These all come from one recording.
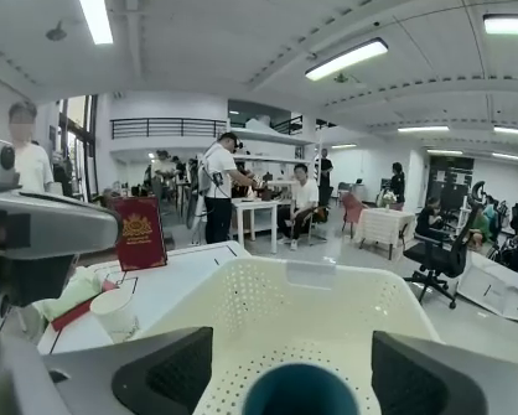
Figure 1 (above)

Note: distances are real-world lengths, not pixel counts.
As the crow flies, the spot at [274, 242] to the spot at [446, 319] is 223.8 cm.
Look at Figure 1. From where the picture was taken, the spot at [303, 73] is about 293.1 cm away.
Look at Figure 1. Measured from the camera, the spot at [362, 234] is 257.1 cm away.
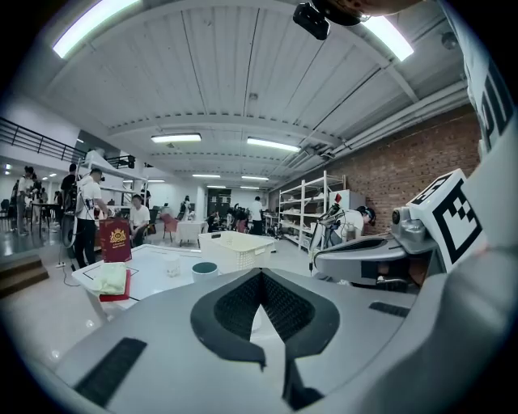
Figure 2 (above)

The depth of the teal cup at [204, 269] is 35.6 cm.
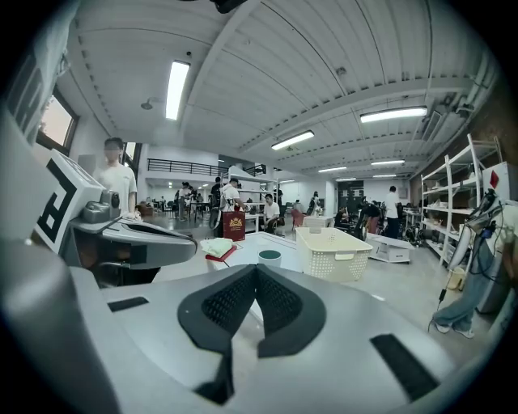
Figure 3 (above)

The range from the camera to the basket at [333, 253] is 35.5 cm.
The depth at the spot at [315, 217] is 309.2 cm.
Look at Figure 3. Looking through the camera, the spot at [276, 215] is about 334.3 cm away.
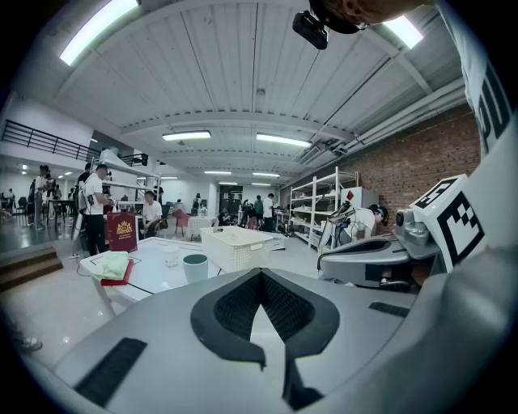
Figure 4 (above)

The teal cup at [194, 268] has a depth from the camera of 30.3 cm.
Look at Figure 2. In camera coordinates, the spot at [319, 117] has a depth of 188.7 cm.
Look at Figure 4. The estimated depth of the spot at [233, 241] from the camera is 82.6 cm.
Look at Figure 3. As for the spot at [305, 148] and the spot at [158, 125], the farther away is the spot at [305, 148].
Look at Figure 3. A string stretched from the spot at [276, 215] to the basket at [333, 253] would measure 299.8 cm.
